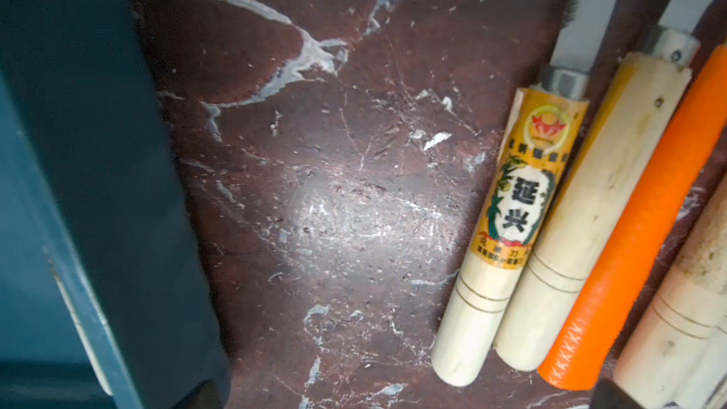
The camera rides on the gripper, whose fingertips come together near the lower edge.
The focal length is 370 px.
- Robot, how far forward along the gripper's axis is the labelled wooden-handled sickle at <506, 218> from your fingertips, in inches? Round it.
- 2 in
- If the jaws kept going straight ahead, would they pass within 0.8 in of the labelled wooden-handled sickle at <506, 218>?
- no
